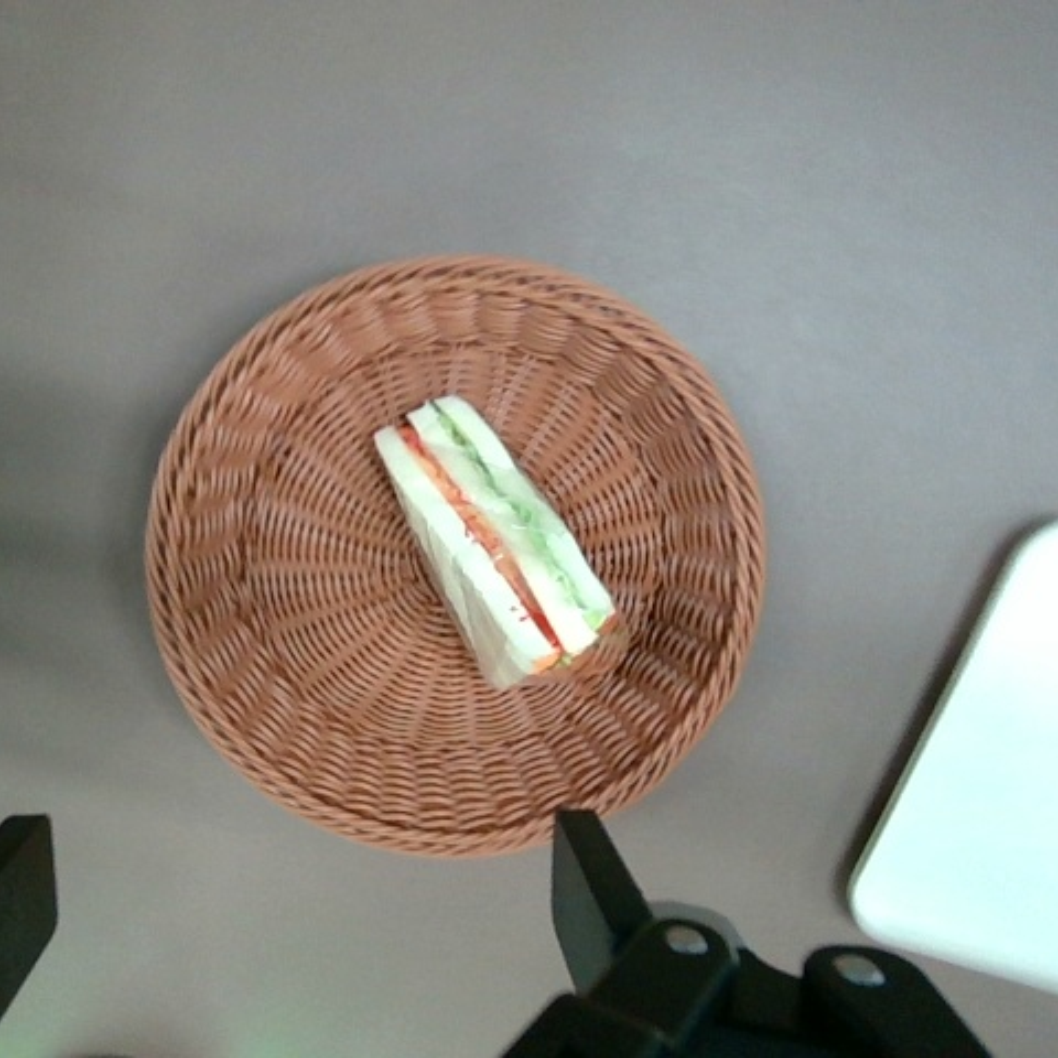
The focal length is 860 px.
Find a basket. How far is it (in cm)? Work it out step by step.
Location: (276, 598)
Opposite edges: (146, 556), (763, 556)
Size in the image = 763 - 146 = 617 px
Physical size ~ 29.1 cm
Depth = focal length * physical size / size in the image = 860 * 29.1 / 617 = 40.6 cm
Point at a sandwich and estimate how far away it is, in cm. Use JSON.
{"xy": [494, 541], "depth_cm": 36.0}
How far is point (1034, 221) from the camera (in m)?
0.415
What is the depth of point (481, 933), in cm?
51.6
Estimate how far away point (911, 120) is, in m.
0.405
